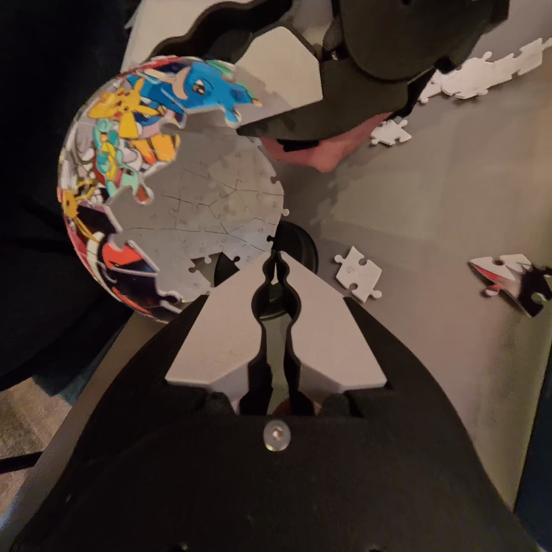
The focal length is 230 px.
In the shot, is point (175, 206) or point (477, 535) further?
point (175, 206)

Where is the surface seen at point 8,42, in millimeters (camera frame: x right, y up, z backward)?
(-120, 104, -104)

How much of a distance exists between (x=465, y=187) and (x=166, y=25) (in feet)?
0.644

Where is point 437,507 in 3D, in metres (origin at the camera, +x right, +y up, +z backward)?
(0.028, -0.040, -0.041)

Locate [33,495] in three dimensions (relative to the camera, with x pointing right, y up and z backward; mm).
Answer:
(-185, -167, -176)

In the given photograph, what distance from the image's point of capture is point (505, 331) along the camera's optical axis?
0.126m

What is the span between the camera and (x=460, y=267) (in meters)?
0.145

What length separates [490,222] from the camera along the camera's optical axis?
15.0 centimetres

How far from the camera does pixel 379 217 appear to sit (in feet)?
0.581

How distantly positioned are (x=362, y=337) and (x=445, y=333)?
0.090 metres

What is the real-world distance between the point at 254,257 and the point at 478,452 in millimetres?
170

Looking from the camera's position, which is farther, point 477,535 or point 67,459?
point 67,459

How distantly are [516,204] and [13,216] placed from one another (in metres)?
0.318

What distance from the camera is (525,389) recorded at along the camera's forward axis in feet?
0.374

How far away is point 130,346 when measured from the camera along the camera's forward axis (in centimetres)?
20.4

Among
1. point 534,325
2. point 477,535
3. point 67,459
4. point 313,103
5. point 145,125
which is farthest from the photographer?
point 67,459

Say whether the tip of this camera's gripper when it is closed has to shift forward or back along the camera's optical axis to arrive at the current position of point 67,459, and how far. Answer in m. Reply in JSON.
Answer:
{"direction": "forward", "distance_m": 0.027}

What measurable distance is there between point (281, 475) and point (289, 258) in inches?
3.58

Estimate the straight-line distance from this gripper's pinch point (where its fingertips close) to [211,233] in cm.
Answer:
7.0

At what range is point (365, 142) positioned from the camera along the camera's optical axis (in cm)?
21.1

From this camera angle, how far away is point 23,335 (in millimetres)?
178

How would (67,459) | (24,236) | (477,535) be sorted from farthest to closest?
(67,459)
(24,236)
(477,535)

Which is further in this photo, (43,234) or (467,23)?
(43,234)

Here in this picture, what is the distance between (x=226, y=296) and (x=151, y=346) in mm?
32

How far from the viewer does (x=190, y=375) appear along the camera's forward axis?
0.215 feet

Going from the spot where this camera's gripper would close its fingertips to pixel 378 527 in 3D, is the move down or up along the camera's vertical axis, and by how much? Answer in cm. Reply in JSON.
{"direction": "down", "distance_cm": 5.7}

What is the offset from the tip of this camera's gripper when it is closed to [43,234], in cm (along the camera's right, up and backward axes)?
(-16.1, 1.4, -0.7)
